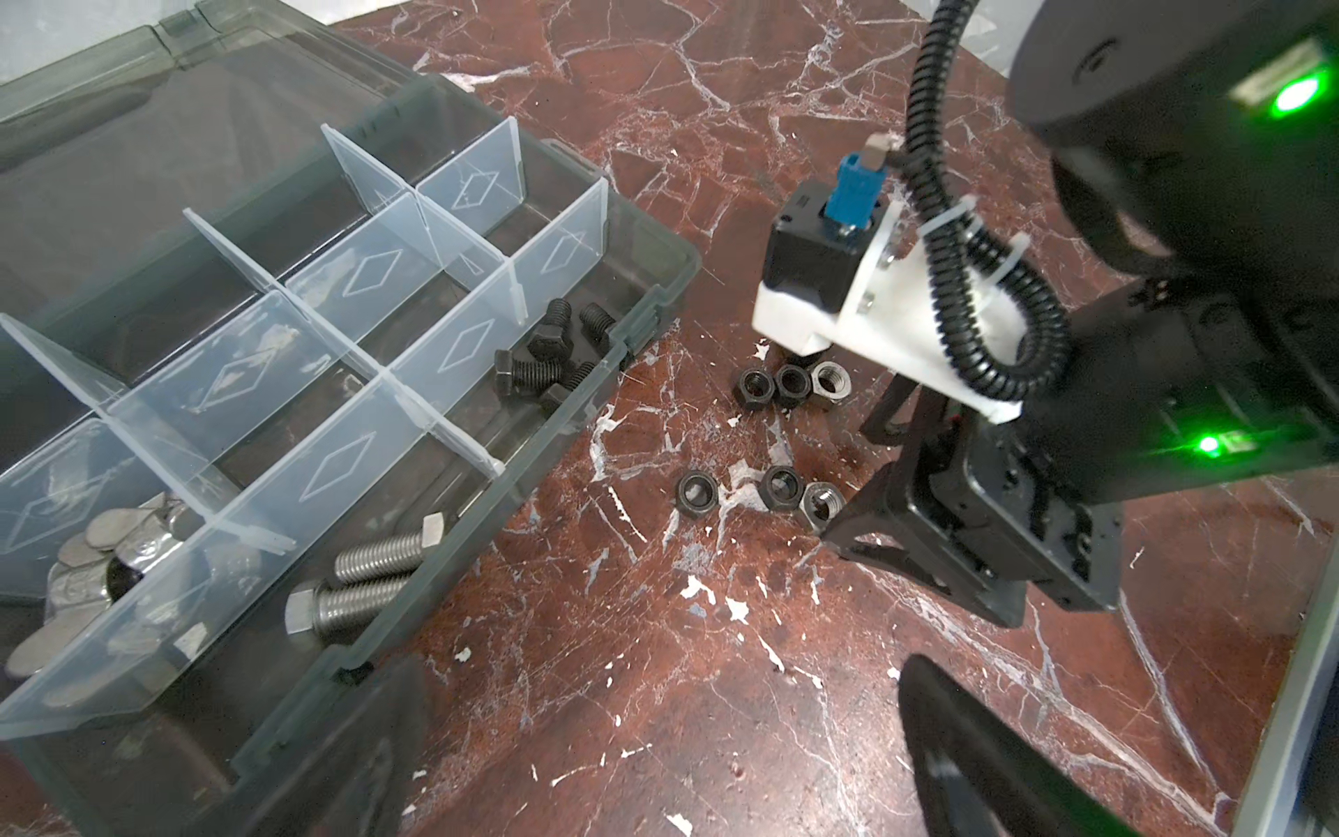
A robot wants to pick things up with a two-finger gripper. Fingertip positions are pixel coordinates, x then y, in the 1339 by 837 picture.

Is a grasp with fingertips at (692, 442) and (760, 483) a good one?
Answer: No

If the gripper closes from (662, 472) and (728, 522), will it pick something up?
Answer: Yes

